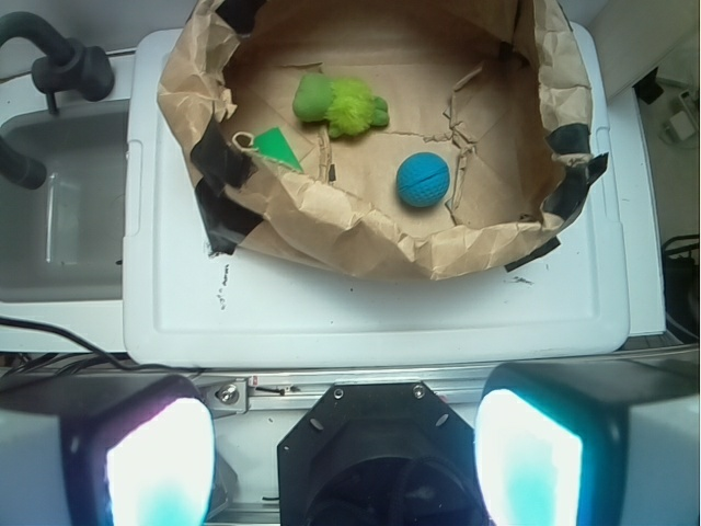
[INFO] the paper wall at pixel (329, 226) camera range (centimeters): 18.8
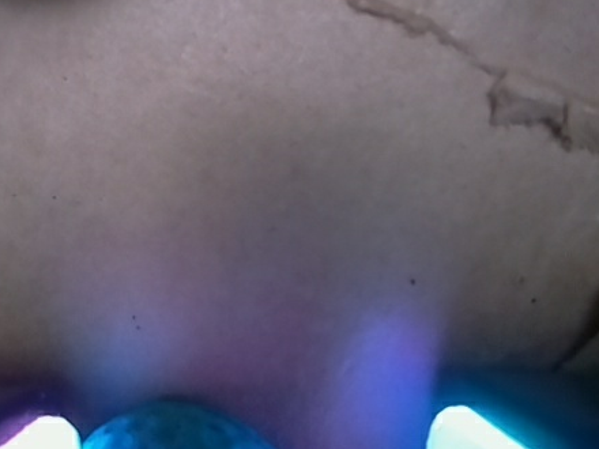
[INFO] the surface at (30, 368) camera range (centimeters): 5.9
